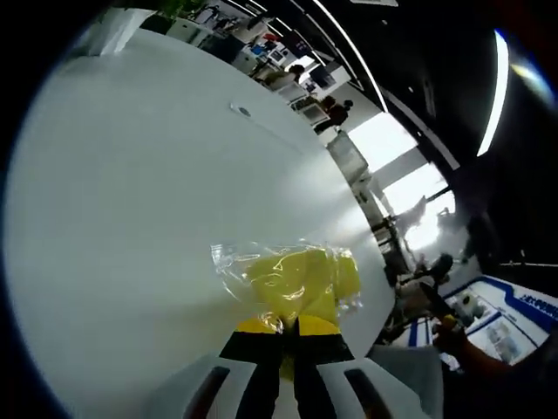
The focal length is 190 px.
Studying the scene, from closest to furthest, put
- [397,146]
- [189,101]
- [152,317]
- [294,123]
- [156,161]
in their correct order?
1. [152,317]
2. [156,161]
3. [189,101]
4. [294,123]
5. [397,146]

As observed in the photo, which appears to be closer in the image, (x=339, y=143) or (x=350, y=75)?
(x=339, y=143)

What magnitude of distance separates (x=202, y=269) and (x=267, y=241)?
9.7 centimetres

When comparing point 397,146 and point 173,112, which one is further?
point 397,146

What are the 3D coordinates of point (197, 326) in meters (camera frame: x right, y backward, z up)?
(-0.070, -0.114, -0.079)

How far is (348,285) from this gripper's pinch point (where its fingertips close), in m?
0.177

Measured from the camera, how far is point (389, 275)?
0.664 meters

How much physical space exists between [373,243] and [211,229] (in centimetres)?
69.1

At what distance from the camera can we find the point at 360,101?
368.2cm

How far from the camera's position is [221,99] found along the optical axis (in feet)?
1.012

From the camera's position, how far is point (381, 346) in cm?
30.4

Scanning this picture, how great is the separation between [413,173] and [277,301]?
13.194 ft

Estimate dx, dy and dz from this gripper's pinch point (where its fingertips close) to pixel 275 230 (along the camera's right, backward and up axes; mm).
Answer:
(-15, -123, 43)

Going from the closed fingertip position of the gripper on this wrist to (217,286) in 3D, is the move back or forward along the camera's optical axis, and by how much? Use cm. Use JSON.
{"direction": "forward", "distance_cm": 2.2}

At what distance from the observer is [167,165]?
156 mm

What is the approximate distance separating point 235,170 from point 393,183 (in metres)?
3.851

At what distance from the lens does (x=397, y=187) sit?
3231 millimetres

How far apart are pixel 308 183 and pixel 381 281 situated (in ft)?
1.384

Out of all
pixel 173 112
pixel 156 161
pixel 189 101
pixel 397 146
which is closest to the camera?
pixel 156 161

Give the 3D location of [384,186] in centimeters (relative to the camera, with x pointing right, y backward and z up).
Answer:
(201.2, -340.2, 78.8)

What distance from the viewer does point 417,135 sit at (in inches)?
113.10

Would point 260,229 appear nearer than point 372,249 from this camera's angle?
Yes

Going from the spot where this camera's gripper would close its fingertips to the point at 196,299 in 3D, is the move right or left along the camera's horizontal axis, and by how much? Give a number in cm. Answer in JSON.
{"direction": "left", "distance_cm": 7.0}

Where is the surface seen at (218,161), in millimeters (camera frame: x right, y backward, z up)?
(-92, -221, 82)

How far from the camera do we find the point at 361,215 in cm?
74.7

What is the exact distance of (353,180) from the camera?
1.441m

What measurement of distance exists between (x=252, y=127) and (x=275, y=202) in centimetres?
19.3
